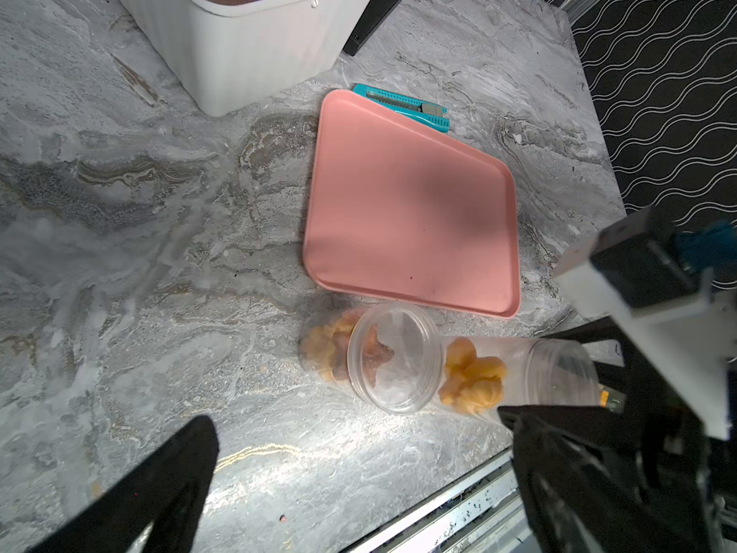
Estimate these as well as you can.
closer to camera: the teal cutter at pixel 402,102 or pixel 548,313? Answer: teal cutter at pixel 402,102
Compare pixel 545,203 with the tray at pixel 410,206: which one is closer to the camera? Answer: tray at pixel 410,206
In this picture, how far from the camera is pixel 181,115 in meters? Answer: 0.272
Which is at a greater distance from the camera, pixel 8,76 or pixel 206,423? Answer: pixel 8,76
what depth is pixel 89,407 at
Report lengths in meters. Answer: 0.219
